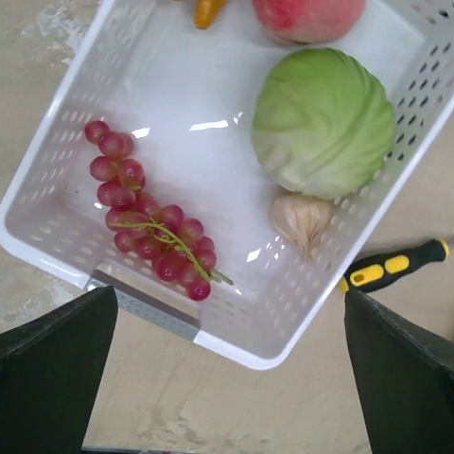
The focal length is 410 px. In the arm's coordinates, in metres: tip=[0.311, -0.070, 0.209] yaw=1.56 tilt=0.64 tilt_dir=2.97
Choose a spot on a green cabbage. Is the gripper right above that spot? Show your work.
Green cabbage: pixel (323, 120)
Spot straight below the gripper: (210, 208)
Gap right in the image ≈ 0.064 m
Gap up in the image ≈ 0.068 m
Image right, in the arm's axes = (cos(yaw), sin(yaw)) = (cos(1.56), sin(1.56)) = (0.011, 1.000)
Image up, in the arm's axes = (-sin(yaw), cos(yaw)) = (-1.000, 0.011)
Move = gap right × image right + gap up × image up = 0.064 × (0.011, 1.000) + 0.068 × (-1.000, 0.011) = (-0.067, 0.065) m
Target = tip + move = (0.311, -0.070) + (-0.067, 0.065) = (0.244, -0.005) m
Distance to move = √((-0.067)² + 0.065²) = 0.093 m
Lined up (within 0.02 m)? 0.093 ≥ 0.02, so no
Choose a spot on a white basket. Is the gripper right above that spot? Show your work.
White basket: pixel (32, 255)
Spot straight below the gripper: (210, 208)
Gap right in the image ≈ -0.113 m
Gap up in the image ≈ -0.015 m
Image right, in the arm's axes = (cos(yaw), sin(yaw)) = (cos(1.56), sin(1.56)) = (0.011, 1.000)
Image up, in the arm's axes = (-sin(yaw), cos(yaw)) = (-1.000, 0.011)
Move = gap right × image right + gap up × image up = -0.113 × (0.011, 1.000) + (-0.015) × (-1.000, 0.011) = (0.014, -0.113) m
Target = tip + move = (0.311, -0.070) + (0.014, -0.113) = (0.325, -0.183) m
Distance to move = √(0.014² + (-0.113)²) = 0.114 m
Lined up (within 0.02 m)? 0.114 ≥ 0.02, so no
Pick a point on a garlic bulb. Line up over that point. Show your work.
Garlic bulb: pixel (301, 218)
Spot straight below the gripper: (210, 208)
Gap right in the image ≈ 0.064 m
Gap up in the image ≈ 0.000 m
Image right, in the arm's axes = (cos(yaw), sin(yaw)) = (cos(1.56), sin(1.56)) = (0.011, 1.000)
Image up, in the arm's axes = (-sin(yaw), cos(yaw)) = (-1.000, 0.011)
Move = gap right × image right + gap up × image up = 0.064 × (0.011, 1.000) + 0.000 × (-1.000, 0.011) = (0.001, 0.064) m
Target = tip + move = (0.311, -0.070) + (0.001, 0.064) = (0.312, -0.006) m
Distance to move = √(0.001² + 0.064²) = 0.064 m
Lined up to begin with (within 0.02 m)? 0.064 ≥ 0.02, so no
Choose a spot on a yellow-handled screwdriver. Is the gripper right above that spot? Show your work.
Yellow-handled screwdriver: pixel (410, 263)
Spot straight below the gripper: (210, 208)
Gap right in the image ≈ 0.172 m
Gap up in the image ≈ -0.047 m
Image right, in the arm's axes = (cos(yaw), sin(yaw)) = (cos(1.56), sin(1.56)) = (0.011, 1.000)
Image up, in the arm's axes = (-sin(yaw), cos(yaw)) = (-1.000, 0.011)
Move = gap right × image right + gap up × image up = 0.172 × (0.011, 1.000) + (-0.047) × (-1.000, 0.011) = (0.049, 0.171) m
Target = tip + move = (0.311, -0.070) + (0.049, 0.171) = (0.360, 0.101) m
Distance to move = √(0.049² + 0.171²) = 0.178 m
Lined up (within 0.02 m)? 0.178 ≥ 0.02, so no
